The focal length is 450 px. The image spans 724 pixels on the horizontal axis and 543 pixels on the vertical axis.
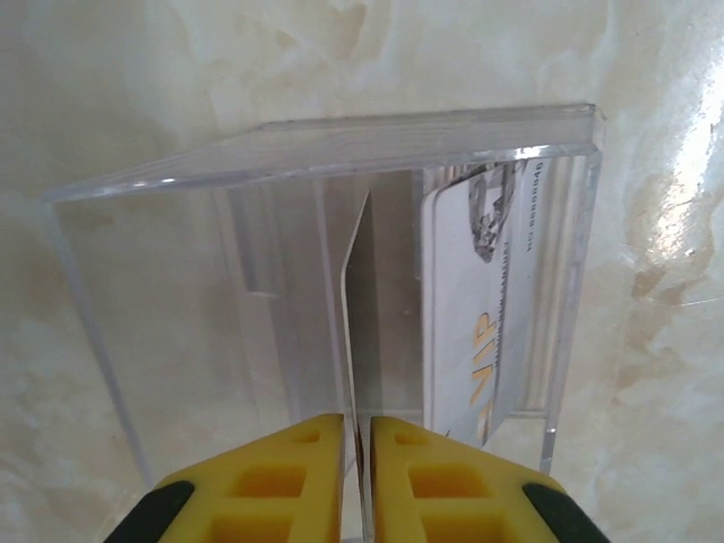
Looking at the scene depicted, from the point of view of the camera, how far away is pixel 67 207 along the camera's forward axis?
0.486 feet

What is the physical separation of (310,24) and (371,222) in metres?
0.056

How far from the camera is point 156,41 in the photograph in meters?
0.123

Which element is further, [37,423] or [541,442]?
[37,423]

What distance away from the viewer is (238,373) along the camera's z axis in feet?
0.559

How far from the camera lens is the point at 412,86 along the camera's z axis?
4.77 inches

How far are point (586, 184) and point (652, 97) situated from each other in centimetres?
2.6

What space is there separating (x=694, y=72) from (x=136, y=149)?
157 mm

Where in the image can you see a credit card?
(353,294)

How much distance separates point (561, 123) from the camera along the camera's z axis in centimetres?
12.0

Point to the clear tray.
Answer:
(96,328)

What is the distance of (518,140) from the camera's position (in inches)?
4.38

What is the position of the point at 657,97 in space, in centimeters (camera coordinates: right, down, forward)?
(8.0, -4.7, 11.6)

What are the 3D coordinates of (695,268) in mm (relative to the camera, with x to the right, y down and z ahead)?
(104, -2, 134)

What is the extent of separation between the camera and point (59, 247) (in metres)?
0.155

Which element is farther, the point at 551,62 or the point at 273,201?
the point at 273,201

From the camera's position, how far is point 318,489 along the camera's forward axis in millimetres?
62

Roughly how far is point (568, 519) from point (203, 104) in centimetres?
13.0

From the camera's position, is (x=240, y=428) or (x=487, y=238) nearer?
(x=487, y=238)
